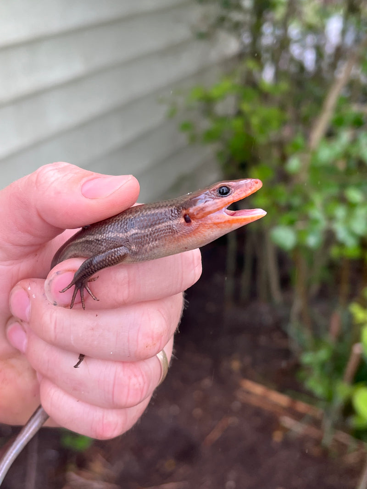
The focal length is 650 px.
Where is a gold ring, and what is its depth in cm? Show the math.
Location: (163, 365)
Opposite edges: (161, 383), (162, 349)
Size in pixels = √((162 − 161)² + (383 − 349)²) = 34 px
True size ≈ 1.3 cm
Depth = focal length × true size ÷ size in pixels = 650 × 1.3 ÷ 34 = 24.9 cm
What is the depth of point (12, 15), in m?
0.312
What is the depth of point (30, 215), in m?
0.221
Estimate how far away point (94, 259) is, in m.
0.211
